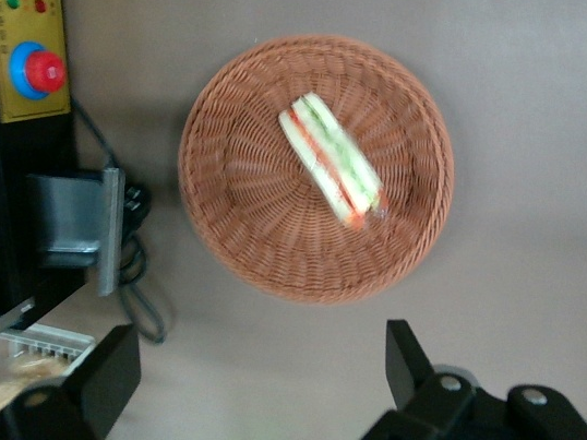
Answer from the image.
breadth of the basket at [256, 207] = 289 millimeters
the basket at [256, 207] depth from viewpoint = 508 millimeters
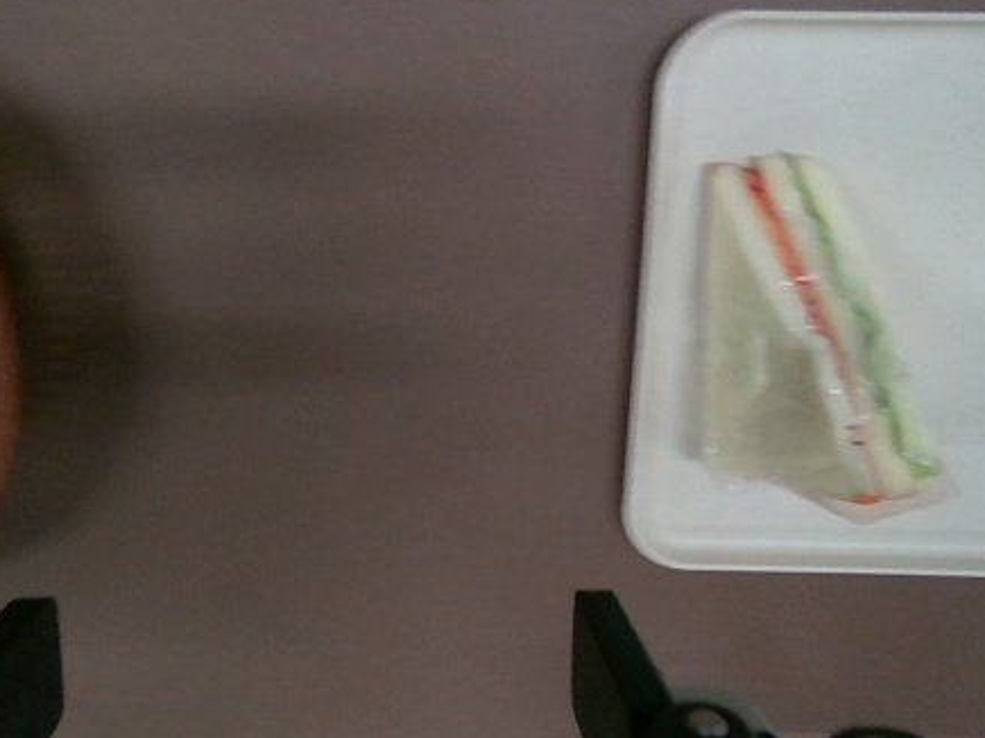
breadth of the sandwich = 82 millimeters
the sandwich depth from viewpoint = 395 millimeters
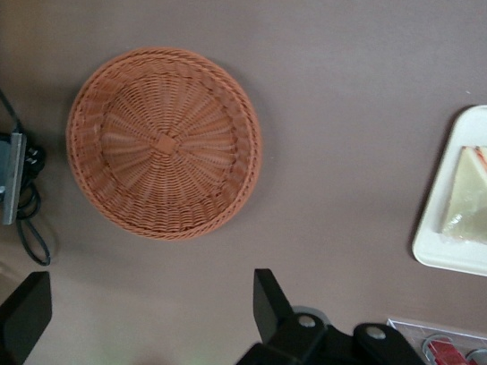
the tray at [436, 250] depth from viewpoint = 566 millimeters
